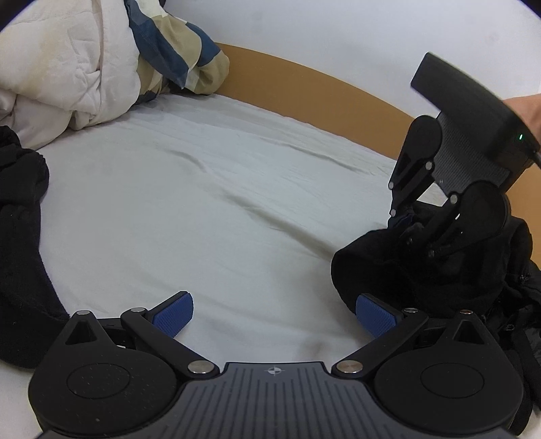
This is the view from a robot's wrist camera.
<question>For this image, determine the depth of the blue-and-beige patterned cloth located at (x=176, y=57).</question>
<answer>16.6 inches</answer>
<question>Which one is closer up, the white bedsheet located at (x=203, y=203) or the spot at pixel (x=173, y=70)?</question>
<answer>the white bedsheet located at (x=203, y=203)</answer>
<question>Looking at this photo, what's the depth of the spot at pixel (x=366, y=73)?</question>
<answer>32.2 inches</answer>
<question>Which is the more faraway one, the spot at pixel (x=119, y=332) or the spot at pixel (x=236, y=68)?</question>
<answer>the spot at pixel (x=236, y=68)</answer>
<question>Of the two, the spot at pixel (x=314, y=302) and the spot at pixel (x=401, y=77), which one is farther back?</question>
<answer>the spot at pixel (x=401, y=77)</answer>
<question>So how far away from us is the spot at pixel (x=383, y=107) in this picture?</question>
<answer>34.6 inches</answer>
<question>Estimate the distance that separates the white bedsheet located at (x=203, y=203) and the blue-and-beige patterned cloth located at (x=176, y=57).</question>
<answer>15.5 inches</answer>
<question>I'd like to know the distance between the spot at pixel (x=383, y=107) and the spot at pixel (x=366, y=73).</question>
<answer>6.3 inches</answer>
